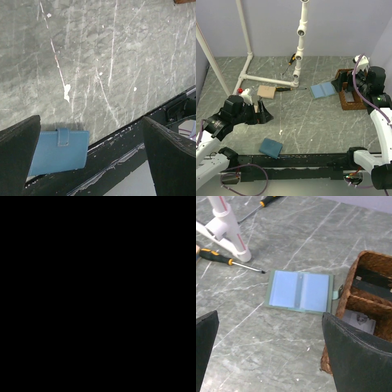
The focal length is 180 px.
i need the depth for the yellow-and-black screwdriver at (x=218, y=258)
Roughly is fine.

47 centimeters.

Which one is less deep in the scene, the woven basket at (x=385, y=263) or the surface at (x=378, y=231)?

The woven basket at (x=385, y=263).

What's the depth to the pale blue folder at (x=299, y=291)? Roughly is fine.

44 centimeters.

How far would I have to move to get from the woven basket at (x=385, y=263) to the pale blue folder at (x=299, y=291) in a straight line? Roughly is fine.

20 centimeters.

